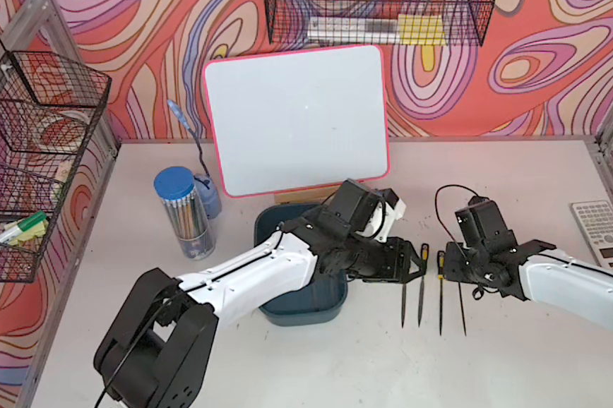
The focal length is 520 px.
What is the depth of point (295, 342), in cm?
93.3
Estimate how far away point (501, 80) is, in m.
1.148
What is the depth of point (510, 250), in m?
0.710
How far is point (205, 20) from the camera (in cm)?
103.0
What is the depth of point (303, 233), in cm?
66.4
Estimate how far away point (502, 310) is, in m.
0.953
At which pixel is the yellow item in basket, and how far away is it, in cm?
(409, 25), 92.3 cm
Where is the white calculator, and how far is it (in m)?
(598, 221), 1.064 m
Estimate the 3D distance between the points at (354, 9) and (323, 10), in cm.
6.1
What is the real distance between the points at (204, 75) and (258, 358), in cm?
52.8
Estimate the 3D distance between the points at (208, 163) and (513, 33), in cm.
66.6
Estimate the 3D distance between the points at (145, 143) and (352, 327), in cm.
68.4
